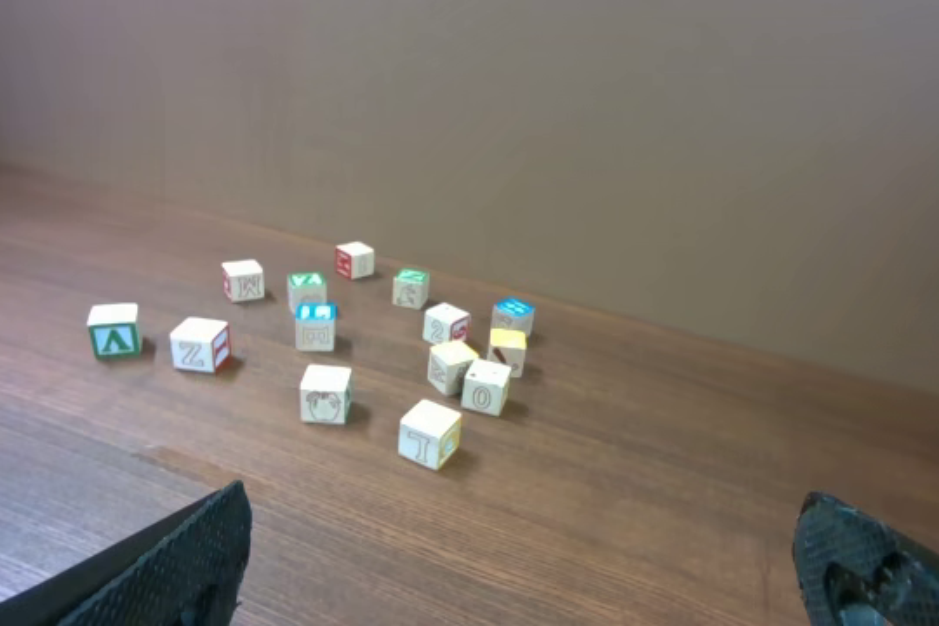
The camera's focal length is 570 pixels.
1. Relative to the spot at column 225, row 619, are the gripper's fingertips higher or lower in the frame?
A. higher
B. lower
A
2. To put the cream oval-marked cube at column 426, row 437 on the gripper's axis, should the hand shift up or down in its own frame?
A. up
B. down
B
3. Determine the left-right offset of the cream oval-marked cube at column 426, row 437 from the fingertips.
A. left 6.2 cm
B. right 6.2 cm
A
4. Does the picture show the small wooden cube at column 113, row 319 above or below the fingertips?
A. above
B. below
A
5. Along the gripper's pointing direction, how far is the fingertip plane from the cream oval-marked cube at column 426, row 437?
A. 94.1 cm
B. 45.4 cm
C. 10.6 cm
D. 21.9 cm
D
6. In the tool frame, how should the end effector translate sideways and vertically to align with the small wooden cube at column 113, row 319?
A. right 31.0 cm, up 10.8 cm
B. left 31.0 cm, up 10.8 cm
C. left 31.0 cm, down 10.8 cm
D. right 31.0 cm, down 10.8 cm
C
